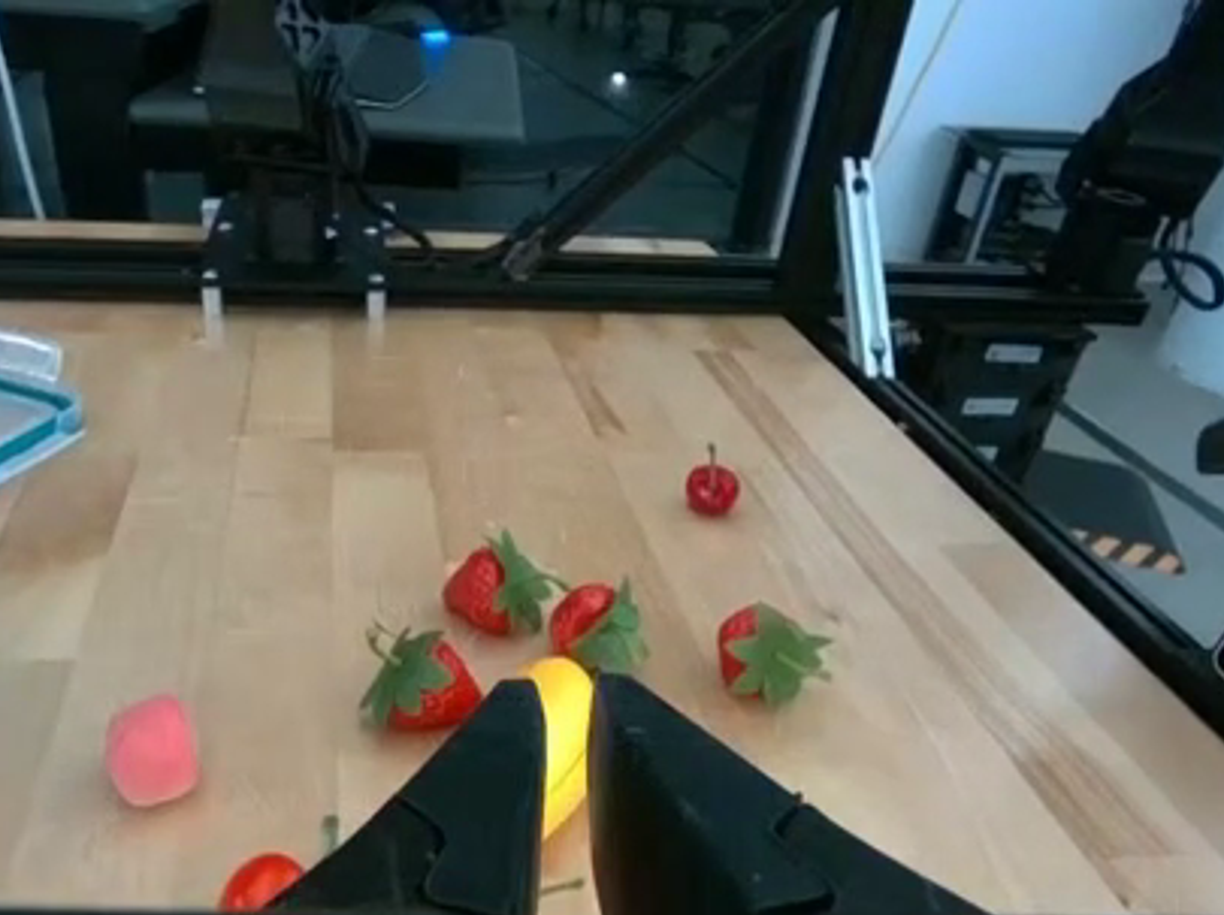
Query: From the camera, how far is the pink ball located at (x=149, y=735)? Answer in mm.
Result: I'd estimate 292 millimetres.
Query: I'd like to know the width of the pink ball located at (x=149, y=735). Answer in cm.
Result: Somewhere near 3 centimetres.
